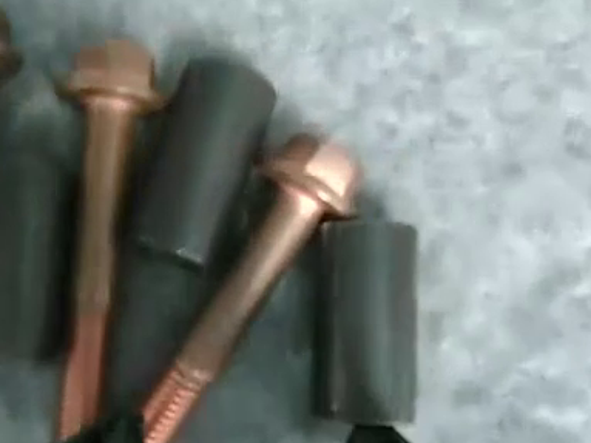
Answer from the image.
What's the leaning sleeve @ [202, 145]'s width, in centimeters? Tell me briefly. Maybe 1.6cm.
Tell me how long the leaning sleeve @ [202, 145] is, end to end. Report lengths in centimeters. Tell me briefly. Somewhere around 3.5cm.
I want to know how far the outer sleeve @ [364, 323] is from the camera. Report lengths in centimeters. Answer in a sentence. I'd say 11.4cm.
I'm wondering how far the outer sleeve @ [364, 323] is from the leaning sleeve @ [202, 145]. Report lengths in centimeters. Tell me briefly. About 4.0cm apart.
